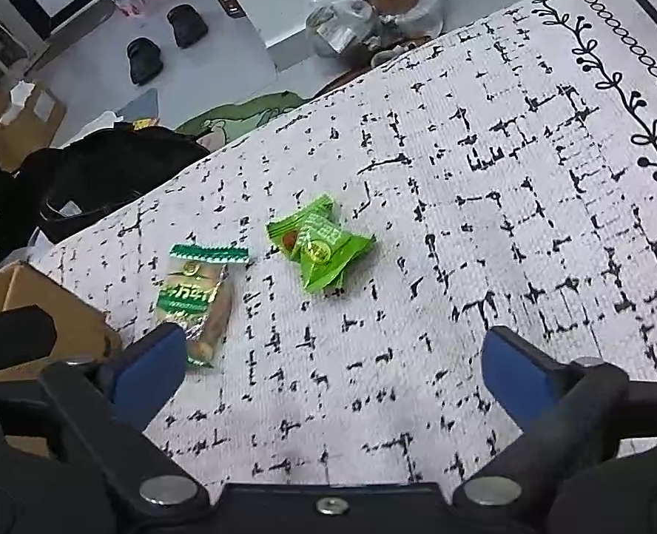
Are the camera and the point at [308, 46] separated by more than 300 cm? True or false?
false

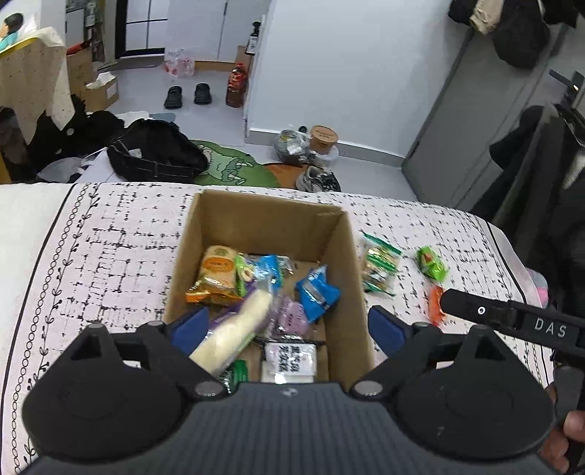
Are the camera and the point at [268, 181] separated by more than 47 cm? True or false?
true

